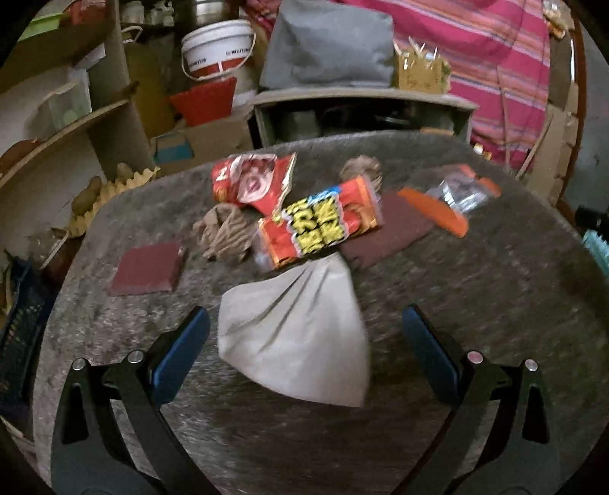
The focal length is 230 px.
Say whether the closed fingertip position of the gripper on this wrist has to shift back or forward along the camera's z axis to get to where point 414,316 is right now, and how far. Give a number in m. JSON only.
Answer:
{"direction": "back", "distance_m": 0.035}

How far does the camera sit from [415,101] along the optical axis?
0.707 meters

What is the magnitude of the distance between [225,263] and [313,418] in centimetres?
14.5

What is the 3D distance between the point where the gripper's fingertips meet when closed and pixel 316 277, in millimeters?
17

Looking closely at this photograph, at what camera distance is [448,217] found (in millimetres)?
195

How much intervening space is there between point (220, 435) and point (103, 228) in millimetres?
353

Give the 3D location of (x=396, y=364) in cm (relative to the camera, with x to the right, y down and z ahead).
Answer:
(5.6, 7.4, 12.2)

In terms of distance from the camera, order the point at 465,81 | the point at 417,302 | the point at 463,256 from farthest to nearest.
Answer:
the point at 465,81, the point at 463,256, the point at 417,302

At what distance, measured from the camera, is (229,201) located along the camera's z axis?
24.0cm

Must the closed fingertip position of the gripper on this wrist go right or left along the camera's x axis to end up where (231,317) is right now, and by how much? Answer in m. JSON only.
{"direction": "left", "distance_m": 0.046}

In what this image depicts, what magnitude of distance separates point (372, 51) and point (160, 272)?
2.667ft

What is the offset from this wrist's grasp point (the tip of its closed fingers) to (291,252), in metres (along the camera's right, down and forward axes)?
(-0.010, -0.028, 0.052)

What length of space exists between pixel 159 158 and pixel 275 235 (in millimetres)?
683

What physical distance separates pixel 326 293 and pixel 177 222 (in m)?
0.216

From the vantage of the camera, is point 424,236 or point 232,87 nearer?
point 424,236

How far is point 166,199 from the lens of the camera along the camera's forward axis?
295mm

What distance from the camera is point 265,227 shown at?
0.570 ft

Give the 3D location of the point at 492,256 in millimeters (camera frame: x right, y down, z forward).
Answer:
(173, 12, 166)

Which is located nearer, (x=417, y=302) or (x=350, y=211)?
(x=417, y=302)

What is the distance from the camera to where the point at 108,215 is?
29.8 cm

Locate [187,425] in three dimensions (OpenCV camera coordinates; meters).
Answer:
(-0.073, 0.114, 0.100)

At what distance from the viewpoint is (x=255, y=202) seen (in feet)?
0.792

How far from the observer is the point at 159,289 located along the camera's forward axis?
181 millimetres

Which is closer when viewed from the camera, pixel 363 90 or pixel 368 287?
pixel 368 287

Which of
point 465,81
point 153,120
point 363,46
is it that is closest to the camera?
point 363,46

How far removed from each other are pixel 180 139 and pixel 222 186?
20.69 inches

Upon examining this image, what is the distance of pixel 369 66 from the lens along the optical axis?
58.4 centimetres
